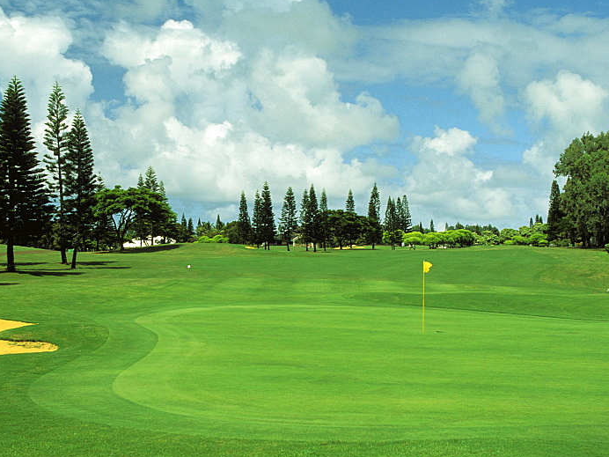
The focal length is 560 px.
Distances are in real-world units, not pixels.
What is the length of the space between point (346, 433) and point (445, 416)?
82.6 inches

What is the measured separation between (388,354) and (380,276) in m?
42.6

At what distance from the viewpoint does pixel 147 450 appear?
8.18 metres

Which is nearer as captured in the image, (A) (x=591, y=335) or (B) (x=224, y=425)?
(B) (x=224, y=425)

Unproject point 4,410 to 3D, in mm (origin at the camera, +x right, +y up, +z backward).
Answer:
(-5591, -3404, -10370)

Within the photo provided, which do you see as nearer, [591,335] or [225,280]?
[591,335]

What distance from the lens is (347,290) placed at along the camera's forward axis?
45.7 metres

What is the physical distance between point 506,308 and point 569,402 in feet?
81.5

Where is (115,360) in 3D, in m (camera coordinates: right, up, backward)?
(-5.30, -3.72, -15.60)

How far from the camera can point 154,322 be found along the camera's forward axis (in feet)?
77.4

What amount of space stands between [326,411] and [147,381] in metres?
4.78

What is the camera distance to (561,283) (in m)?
58.9

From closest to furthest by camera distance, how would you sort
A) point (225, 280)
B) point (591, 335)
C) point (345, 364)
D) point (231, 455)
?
1. point (231, 455)
2. point (345, 364)
3. point (591, 335)
4. point (225, 280)

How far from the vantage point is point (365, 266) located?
69.1m

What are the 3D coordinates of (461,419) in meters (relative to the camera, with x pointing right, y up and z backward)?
(2.75, -3.35, -9.66)

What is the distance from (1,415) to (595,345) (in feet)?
53.7

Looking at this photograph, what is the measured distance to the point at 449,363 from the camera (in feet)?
47.4

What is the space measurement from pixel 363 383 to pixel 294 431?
3.58 meters

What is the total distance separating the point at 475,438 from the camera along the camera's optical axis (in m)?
8.53

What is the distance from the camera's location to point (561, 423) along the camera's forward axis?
942 centimetres

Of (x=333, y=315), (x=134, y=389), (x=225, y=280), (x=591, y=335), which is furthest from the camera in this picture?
(x=225, y=280)

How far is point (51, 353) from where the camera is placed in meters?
16.6

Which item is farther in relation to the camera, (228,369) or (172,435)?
(228,369)
